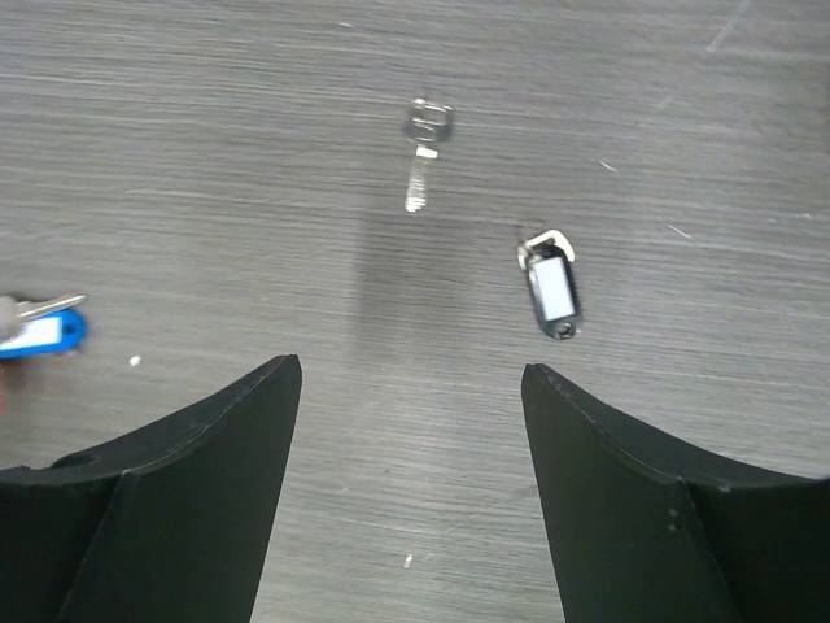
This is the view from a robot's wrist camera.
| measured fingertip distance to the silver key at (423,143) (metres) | 0.14 |
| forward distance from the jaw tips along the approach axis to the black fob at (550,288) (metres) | 0.09 |
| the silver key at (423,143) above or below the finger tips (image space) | above |
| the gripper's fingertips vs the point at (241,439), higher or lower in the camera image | higher |
